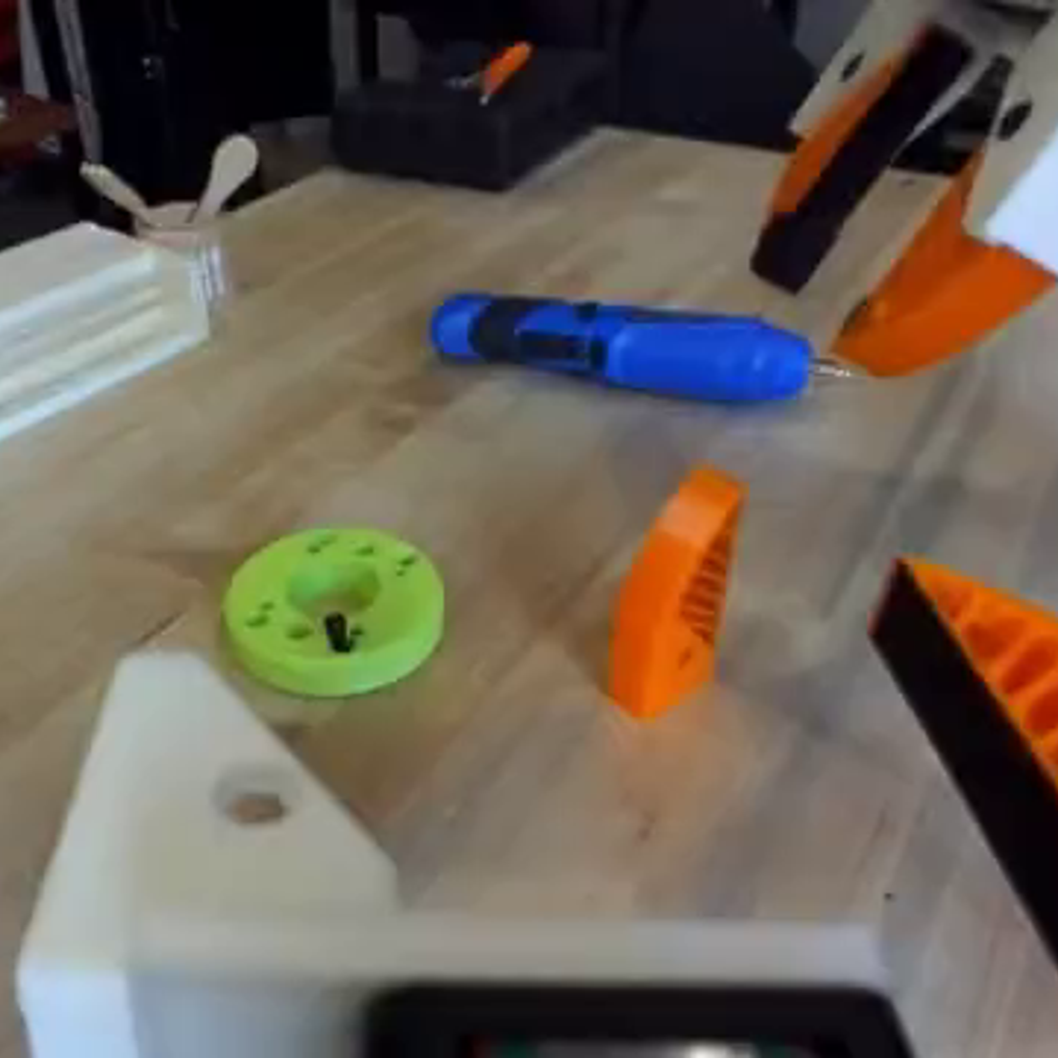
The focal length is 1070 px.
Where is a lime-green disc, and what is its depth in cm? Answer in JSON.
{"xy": [333, 598], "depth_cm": 44.7}
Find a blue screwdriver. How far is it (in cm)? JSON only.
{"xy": [662, 351], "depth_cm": 55.8}
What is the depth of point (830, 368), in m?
0.601
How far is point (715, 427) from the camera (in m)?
0.560
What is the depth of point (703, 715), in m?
0.396
